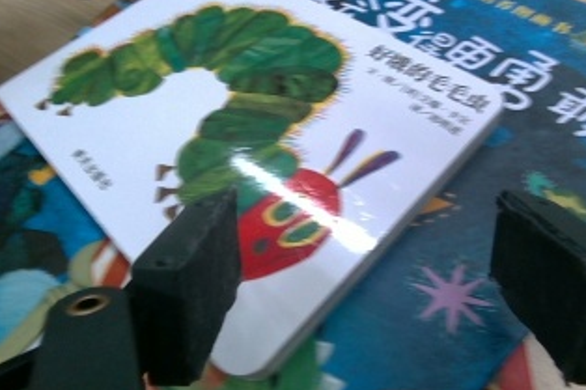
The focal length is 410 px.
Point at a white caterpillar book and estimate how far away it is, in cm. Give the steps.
Position in the image: (230, 86)
Edges: (118, 244), (375, 30)
Apparent size = √((375 - 118)² + (244 - 30)²) = 334 px
Actual size ≈ 12.7 cm
Distance from the camera = focal length × actual size / apparent size = 410 × 12.7 / 334 = 15.6 cm
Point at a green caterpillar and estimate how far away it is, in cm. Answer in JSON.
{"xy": [271, 58], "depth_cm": 16.7}
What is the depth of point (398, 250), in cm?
12.8
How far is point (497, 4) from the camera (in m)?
0.188
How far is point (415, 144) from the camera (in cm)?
13.5
